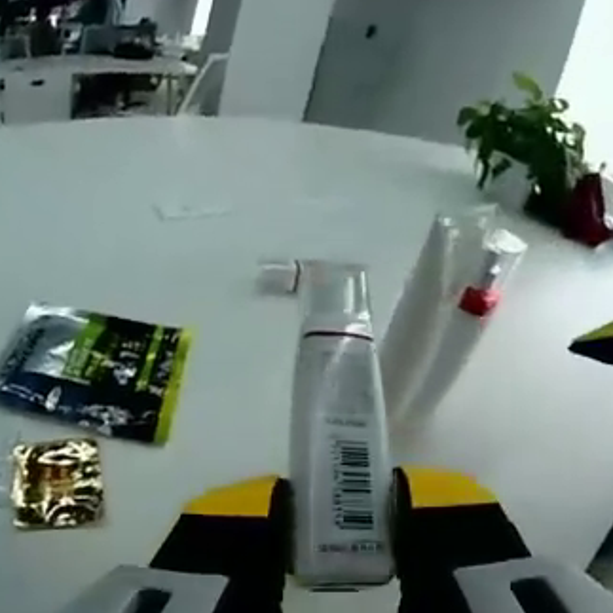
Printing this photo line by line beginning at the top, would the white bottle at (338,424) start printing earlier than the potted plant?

no

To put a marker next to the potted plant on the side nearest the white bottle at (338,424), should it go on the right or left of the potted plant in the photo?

left

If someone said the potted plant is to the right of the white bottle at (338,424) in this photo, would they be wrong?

no

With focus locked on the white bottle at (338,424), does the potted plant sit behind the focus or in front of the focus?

behind the focus

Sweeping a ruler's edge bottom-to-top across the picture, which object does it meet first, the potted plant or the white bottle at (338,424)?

the white bottle

